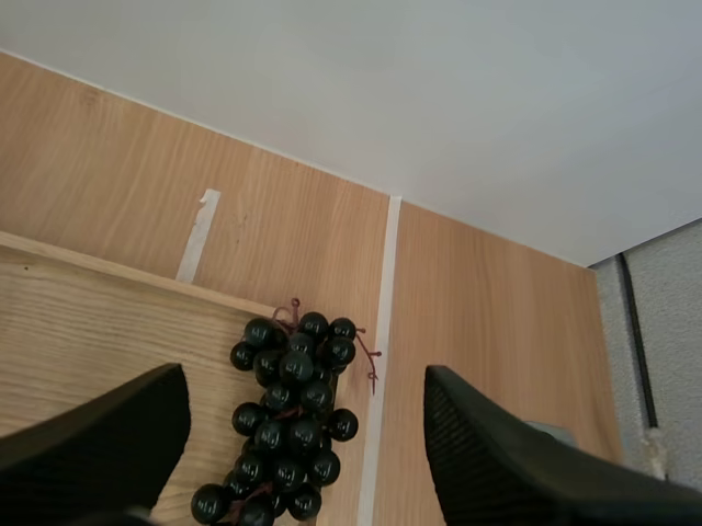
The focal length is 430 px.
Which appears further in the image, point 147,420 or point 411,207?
point 411,207

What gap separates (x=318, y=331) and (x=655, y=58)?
273mm

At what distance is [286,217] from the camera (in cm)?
36.8

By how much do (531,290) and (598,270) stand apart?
112 millimetres

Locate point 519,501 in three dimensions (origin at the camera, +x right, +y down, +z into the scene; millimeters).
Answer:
(24, 35, 62)

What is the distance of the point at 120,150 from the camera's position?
33.2cm

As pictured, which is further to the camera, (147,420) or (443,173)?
(443,173)

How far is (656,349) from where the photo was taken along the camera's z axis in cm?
41.5

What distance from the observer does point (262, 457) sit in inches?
9.92

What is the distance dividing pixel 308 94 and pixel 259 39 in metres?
0.052

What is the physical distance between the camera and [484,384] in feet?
1.256

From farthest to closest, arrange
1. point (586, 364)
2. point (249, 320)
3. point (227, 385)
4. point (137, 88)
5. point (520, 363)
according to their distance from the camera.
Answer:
point (586, 364), point (520, 363), point (137, 88), point (249, 320), point (227, 385)

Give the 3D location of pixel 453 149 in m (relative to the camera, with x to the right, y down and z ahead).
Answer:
(0.083, -0.098, 0.354)

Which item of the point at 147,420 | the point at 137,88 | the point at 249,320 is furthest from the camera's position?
the point at 137,88

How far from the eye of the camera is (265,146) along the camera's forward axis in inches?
15.04

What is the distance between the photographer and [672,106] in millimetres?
288

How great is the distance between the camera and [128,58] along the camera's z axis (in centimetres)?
31.5

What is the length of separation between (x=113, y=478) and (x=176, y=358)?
21.5 centimetres

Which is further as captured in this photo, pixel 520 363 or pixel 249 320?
pixel 520 363

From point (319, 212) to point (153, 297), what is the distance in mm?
158

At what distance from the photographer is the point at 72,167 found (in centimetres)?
31.3

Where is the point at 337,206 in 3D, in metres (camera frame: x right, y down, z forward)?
(-0.015, -0.056, 0.393)

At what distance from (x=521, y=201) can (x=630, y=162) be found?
9.2 centimetres
